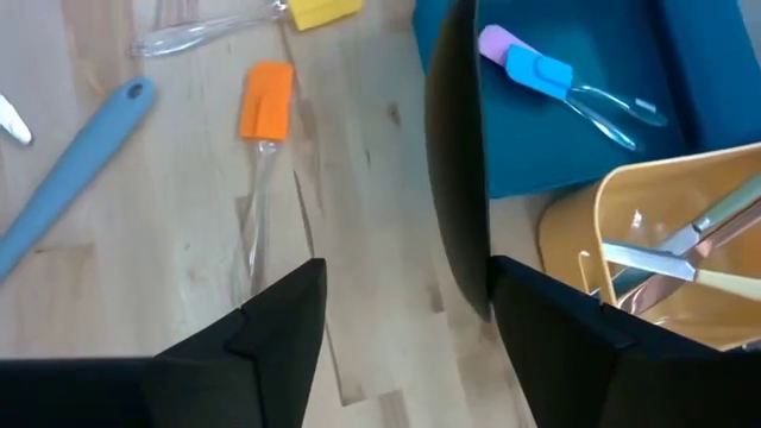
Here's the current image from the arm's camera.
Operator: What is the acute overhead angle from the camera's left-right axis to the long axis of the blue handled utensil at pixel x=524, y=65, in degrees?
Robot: 17
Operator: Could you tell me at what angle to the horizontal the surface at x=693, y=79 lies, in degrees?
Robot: 88
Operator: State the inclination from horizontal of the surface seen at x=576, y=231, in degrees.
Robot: 83
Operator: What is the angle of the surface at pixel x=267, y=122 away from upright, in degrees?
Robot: 89
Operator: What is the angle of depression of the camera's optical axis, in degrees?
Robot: 75
